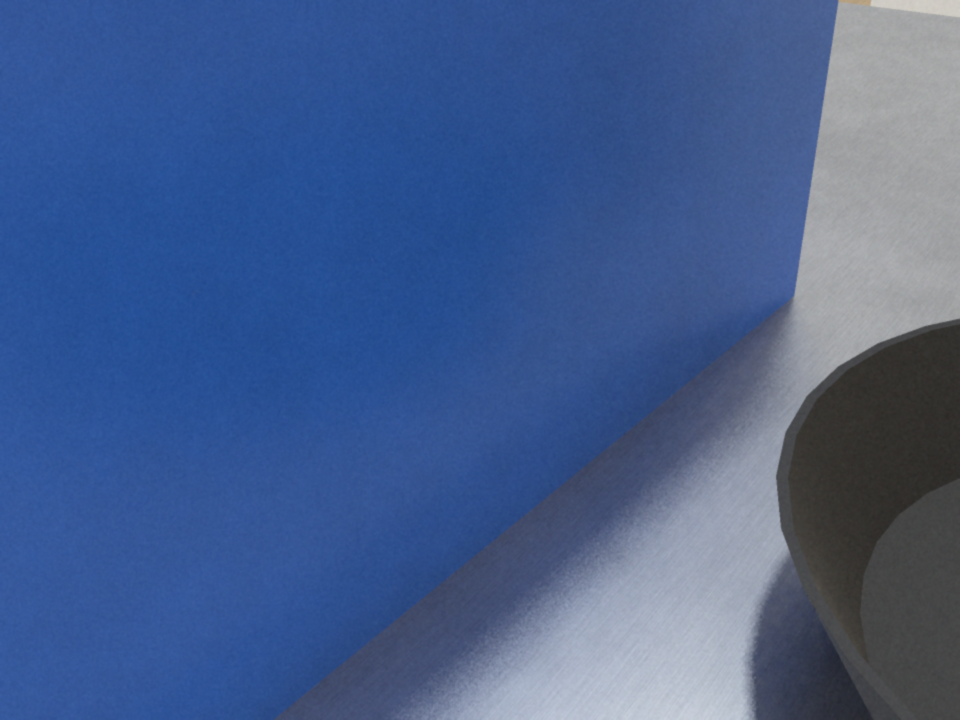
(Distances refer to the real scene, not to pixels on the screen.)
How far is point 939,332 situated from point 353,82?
0.214 m

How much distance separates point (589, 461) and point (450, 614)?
8.3 centimetres

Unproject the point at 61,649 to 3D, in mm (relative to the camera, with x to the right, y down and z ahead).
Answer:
(-81, 56, 212)

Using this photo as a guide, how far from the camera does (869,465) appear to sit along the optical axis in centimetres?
32.5

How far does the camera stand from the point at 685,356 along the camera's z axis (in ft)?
1.300

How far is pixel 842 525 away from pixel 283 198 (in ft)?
0.597

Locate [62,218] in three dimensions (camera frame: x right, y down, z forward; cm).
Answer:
(-6.9, -2.3, 18.2)

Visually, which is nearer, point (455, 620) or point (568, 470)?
point (455, 620)

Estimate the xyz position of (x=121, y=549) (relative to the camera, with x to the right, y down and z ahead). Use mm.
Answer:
(-70, 37, 216)

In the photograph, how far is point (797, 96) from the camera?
0.400 metres

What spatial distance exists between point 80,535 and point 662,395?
233mm

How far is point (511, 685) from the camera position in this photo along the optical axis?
28.1cm

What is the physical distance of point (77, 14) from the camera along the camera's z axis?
0.173 meters

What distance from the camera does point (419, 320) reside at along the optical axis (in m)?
0.267

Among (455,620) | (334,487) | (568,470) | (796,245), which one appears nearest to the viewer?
(334,487)

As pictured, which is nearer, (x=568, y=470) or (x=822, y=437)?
(x=822, y=437)

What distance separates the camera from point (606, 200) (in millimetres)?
318

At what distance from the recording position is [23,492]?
0.194m

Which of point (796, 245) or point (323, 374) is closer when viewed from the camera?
point (323, 374)

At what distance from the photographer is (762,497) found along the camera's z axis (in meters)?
0.346

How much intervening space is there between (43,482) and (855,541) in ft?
0.714

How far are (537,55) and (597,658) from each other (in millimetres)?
155

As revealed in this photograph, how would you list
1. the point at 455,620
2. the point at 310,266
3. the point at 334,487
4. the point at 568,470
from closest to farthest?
the point at 310,266
the point at 334,487
the point at 455,620
the point at 568,470
